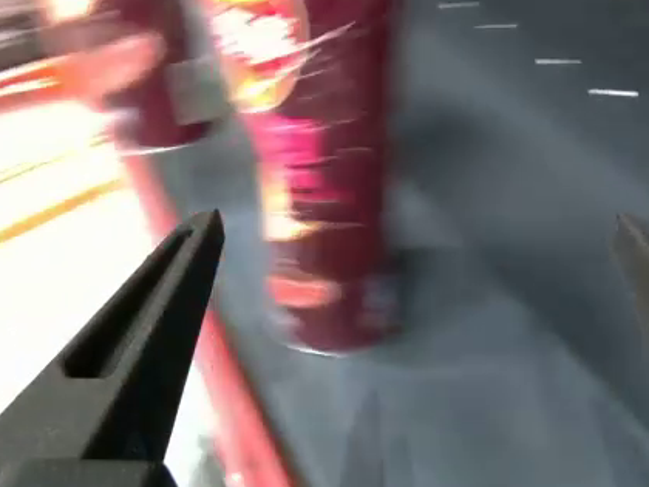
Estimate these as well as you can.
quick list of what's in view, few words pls two dark red containers, dark grey surface, red edge, gripper jaws
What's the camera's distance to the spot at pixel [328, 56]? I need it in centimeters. 15.5 cm.
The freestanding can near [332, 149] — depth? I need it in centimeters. The freestanding can near [332, 149] sits about 17.8 cm away.
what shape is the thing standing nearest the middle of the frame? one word cylindrical
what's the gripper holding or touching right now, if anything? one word nothing
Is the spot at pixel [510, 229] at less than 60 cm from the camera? Yep.
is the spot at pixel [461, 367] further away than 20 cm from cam Yep.
